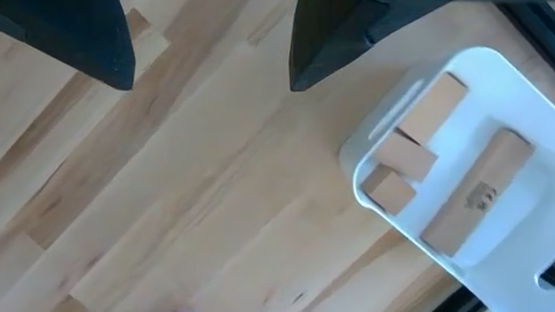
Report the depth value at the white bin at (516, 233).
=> approximately 37.4 cm
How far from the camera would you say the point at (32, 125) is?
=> approximately 31.8 cm
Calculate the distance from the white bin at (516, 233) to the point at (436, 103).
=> approximately 15.1 cm
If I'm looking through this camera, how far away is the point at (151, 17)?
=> approximately 30.9 cm
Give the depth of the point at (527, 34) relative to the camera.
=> approximately 33.9 cm
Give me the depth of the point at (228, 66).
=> approximately 32.4 cm
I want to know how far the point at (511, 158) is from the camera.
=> approximately 35.0 cm
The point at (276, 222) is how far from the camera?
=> approximately 35.9 cm
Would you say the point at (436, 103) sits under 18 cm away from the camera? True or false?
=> false
